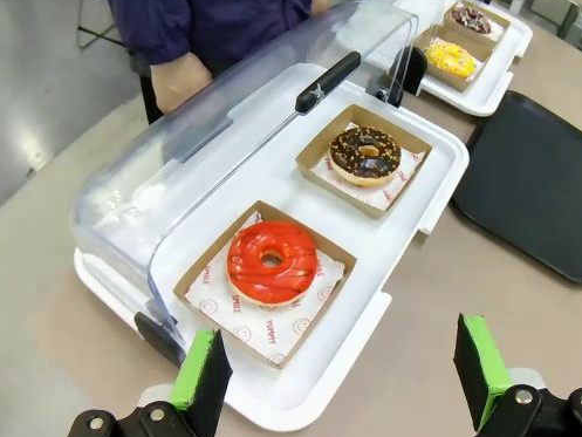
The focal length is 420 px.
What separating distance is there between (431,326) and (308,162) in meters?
0.252

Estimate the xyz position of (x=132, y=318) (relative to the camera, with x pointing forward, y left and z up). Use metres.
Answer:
(0.395, 0.159, -0.098)

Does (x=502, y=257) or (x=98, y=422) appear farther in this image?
(x=502, y=257)

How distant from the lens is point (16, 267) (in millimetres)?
1250

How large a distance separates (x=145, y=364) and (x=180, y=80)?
0.385 meters

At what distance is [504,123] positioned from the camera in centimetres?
64.7

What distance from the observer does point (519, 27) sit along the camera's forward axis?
0.815m

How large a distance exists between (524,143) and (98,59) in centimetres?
195.5

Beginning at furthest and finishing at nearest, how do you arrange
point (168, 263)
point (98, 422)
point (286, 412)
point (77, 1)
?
1. point (77, 1)
2. point (168, 263)
3. point (286, 412)
4. point (98, 422)

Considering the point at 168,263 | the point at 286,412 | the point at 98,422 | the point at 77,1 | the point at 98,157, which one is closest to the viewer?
the point at 98,422

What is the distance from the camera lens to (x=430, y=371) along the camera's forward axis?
409 mm

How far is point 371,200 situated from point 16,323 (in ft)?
4.023

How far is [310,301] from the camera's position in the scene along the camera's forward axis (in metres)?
0.440

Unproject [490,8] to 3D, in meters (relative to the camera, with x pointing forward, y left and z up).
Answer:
(0.834, -0.460, 0.499)

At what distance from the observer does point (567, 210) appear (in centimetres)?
54.9

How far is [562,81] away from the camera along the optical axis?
0.766 m

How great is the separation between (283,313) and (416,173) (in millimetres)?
258

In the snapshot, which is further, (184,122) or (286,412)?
(184,122)

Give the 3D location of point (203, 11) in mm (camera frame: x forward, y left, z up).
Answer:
(552, 131, 297)

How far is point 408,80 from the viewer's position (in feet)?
2.116

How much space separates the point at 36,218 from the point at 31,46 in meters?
1.236

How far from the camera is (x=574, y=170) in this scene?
602 mm
